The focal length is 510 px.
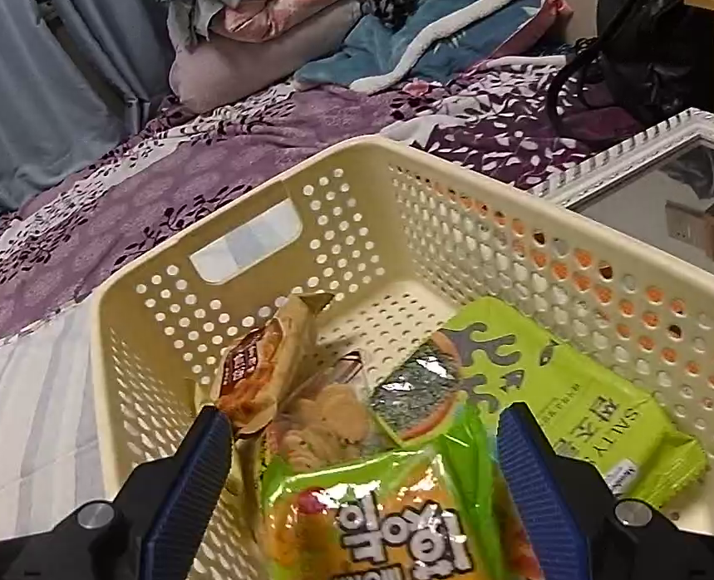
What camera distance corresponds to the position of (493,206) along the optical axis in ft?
0.70

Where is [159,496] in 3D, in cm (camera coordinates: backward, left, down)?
(-8.3, 3.6, 3.8)

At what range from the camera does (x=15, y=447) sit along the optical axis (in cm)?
35.5

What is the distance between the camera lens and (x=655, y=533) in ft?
0.22

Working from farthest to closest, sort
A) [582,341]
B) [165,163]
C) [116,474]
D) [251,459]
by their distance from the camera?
[165,163], [251,459], [582,341], [116,474]

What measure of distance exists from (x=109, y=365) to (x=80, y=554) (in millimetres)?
164

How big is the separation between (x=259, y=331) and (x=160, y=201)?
2.400 feet

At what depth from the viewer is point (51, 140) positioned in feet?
4.26

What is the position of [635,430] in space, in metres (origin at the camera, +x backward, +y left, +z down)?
(-0.161, -0.101, 0.051)

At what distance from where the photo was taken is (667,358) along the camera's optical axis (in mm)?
155

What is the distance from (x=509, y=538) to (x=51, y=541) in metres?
0.11

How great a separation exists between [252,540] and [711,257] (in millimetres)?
333

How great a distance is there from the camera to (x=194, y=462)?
0.313 feet

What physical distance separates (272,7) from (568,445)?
1.23 metres

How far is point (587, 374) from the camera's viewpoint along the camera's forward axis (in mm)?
189

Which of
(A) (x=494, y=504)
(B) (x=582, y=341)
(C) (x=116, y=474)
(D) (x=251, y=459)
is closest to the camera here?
(A) (x=494, y=504)

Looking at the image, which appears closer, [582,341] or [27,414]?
[582,341]

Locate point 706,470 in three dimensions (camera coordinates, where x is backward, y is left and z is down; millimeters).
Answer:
(-152, -132, 69)

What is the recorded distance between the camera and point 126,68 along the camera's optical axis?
1.29 meters

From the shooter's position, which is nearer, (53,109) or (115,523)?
(115,523)

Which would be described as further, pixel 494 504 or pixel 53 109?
pixel 53 109

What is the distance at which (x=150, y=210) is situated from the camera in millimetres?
891

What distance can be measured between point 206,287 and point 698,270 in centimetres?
25.2
